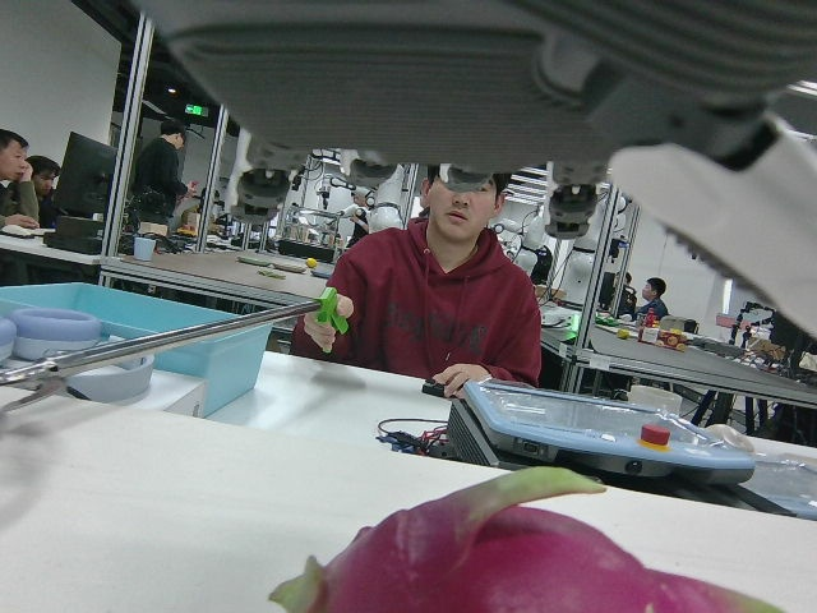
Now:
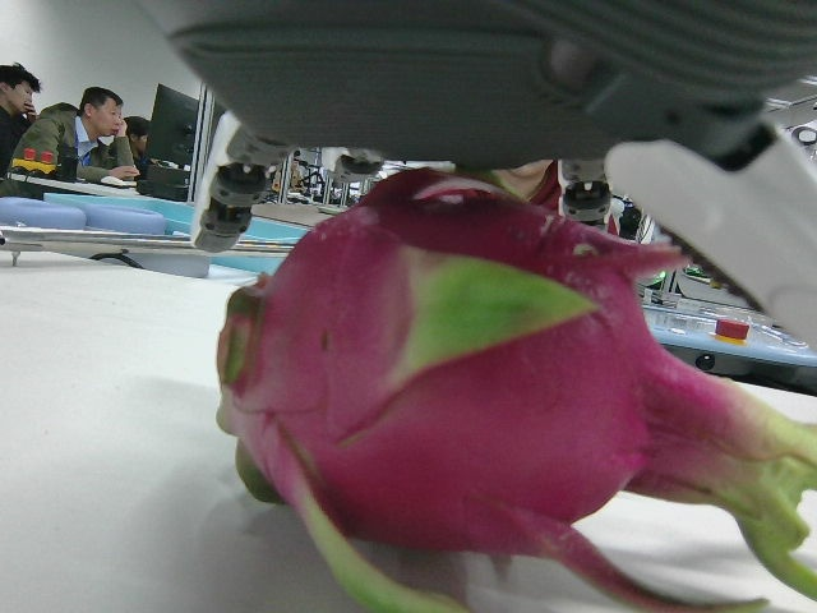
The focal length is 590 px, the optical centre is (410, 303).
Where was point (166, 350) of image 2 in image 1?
[138, 537]
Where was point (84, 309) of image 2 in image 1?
[40, 479]
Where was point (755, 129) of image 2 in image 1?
on the gripper
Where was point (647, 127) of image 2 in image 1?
on the gripper
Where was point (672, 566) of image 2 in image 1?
out of view
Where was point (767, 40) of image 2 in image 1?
on the gripper
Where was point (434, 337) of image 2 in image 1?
out of view
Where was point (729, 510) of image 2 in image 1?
out of view
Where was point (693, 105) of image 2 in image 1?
on the gripper
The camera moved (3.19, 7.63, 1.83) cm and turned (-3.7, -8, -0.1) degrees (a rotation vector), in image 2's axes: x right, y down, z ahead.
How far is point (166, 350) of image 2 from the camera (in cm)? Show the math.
In image 1: (138, 537)
Lens distortion: small
Corrected for the turn = (138, 537) rotated by (3.7, 8, 0.1) degrees = (237, 483)
Disparity in y = 483 − 350 = 133 px
Pixels from centre = 483 − 303 = 180 px
Depth = (focal length × move down − pixels from centre × move ahead) / disparity = (590 × 7.63 − 180 × 1.83) / 133 = (4501.7 − 329.4) / 133 = 4172.3 / 133 = 31.4 cm
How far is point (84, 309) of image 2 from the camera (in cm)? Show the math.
In image 1: (40, 479)
Lens distortion: small
Corrected for the turn = (40, 479) rotated by (3.7, 8, 0.1) degrees = (151, 427)
Disparity in y = 427 − 309 = 118 px
Pixels from centre = 427 − 303 = 124 px
Depth = (focal length × move down − pixels from centre × move ahead) / disparity = (590 × 7.63 − 124 × 1.83) / 118 = (4501.7 − 226.92) / 118 = 4274.78 / 118 = 36.2 cm
